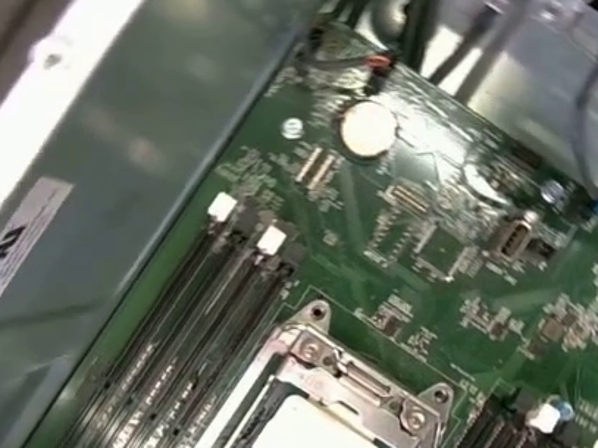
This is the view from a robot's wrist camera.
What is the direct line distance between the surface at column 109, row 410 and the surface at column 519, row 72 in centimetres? 20.8cm
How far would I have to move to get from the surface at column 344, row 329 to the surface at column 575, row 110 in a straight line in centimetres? 12.9cm
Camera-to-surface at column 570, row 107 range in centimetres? 24.1cm
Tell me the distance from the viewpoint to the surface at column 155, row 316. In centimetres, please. 21.1cm
